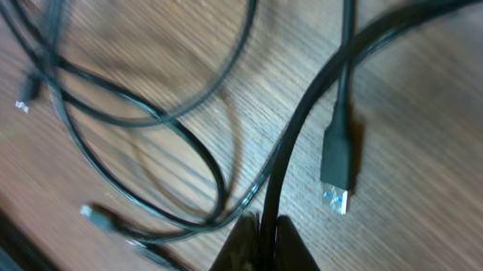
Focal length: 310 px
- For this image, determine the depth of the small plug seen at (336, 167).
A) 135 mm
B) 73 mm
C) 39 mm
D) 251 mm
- A
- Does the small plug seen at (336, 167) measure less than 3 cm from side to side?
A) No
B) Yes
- B
